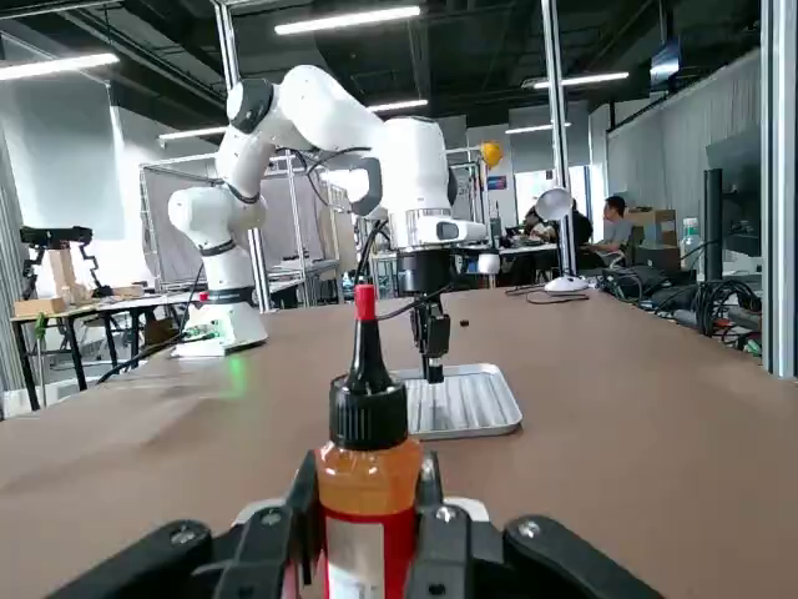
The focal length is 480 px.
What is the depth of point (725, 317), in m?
0.969
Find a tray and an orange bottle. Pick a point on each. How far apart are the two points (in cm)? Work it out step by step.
Tray: at (475, 404), depth ≈ 64.5 cm
Orange bottle: at (369, 462), depth ≈ 12.7 cm
Offset across the image ≈ 14.5 cm
Depth offset = 64.5 - 12.7 = 51.8 cm
Distance = sqrt(offset across the image^2 + depth offset^2) = sqrt(14.5^2 + 51.8^2) = 53.8 cm
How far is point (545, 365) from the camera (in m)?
0.799
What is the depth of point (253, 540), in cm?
10.1
